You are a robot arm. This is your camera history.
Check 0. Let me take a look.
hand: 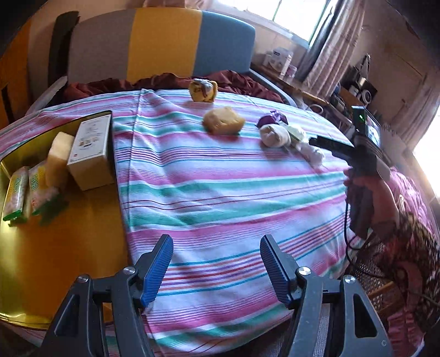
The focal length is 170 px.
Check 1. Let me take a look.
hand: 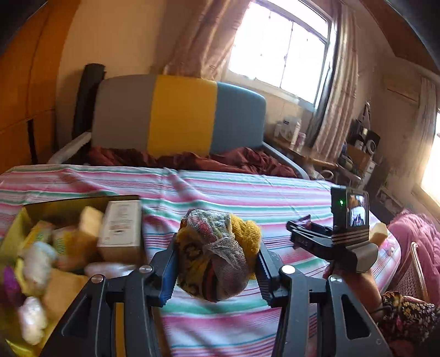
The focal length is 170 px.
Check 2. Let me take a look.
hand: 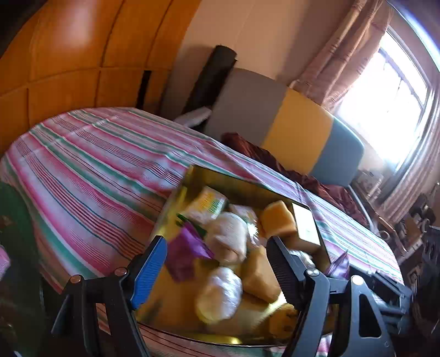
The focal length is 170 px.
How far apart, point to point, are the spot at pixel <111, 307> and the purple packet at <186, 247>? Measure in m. Looks like 0.136 m.
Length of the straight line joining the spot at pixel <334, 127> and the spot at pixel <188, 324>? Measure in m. About 1.234 m.
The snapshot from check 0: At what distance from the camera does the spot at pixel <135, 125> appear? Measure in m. That's 0.264 m.
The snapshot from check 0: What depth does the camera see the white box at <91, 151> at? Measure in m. About 0.152 m from the camera.
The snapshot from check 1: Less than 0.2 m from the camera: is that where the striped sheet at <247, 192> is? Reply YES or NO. NO
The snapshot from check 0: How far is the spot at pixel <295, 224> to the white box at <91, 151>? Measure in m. I get 0.286 m.
